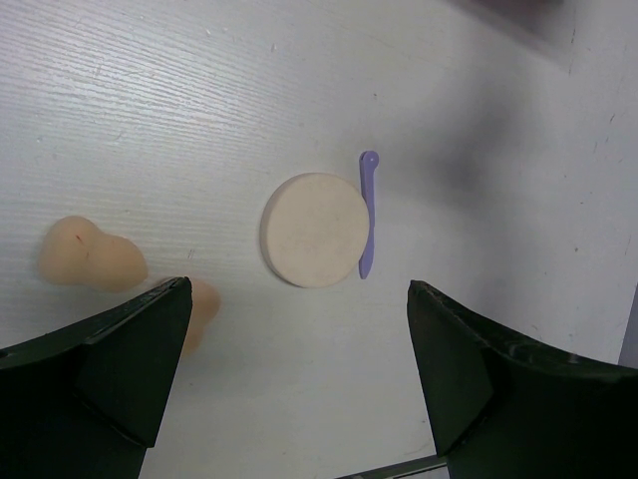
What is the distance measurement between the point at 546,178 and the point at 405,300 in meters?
0.226

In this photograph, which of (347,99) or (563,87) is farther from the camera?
(563,87)

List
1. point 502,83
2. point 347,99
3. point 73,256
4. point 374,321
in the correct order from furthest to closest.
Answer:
1. point 502,83
2. point 374,321
3. point 347,99
4. point 73,256

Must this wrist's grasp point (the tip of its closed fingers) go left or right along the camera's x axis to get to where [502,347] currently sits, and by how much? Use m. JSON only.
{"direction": "right", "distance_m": 0.045}

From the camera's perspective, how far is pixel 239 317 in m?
0.291

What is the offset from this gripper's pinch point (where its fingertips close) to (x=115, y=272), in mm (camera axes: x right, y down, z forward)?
(-105, 0, 70)

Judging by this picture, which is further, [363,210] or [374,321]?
[374,321]

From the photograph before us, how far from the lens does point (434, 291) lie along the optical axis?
0.127 metres

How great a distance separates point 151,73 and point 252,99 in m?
0.066

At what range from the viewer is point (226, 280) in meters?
0.281

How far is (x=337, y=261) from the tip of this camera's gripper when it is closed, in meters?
0.170

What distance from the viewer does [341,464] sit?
0.362 meters

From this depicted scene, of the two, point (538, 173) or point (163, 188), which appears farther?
point (538, 173)

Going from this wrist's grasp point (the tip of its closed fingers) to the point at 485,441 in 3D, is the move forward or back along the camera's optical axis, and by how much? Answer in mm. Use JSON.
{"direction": "back", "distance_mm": 68}

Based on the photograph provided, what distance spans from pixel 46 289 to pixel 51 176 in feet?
0.221

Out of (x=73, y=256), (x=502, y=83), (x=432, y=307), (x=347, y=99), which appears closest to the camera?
(x=432, y=307)

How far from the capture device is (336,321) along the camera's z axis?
13.07 inches

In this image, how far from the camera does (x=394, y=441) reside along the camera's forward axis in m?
0.390

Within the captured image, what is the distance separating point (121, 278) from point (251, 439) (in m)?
0.175

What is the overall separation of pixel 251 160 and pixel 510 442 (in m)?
0.238

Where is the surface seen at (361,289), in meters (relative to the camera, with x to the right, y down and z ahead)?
(0.043, 0.040, 0.338)

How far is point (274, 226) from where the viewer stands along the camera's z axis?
0.937ft

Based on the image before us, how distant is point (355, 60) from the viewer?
29.9 centimetres

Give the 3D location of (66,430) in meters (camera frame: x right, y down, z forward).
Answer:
(-0.048, 0.037, 0.076)

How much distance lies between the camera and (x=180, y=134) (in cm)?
25.1

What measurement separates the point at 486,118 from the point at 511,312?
0.219 meters

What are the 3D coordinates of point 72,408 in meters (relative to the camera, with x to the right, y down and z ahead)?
(-0.048, 0.033, 0.078)
